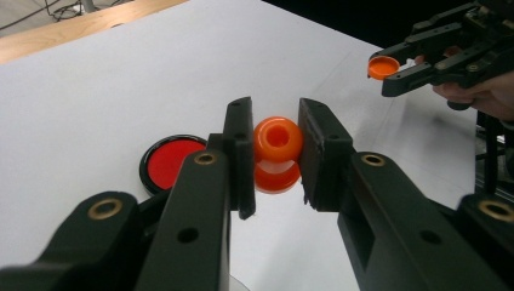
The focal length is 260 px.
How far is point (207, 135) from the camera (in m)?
0.267
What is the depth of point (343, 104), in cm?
33.4
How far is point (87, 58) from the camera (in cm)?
32.0
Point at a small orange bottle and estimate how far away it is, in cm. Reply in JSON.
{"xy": [277, 133], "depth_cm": 10.1}
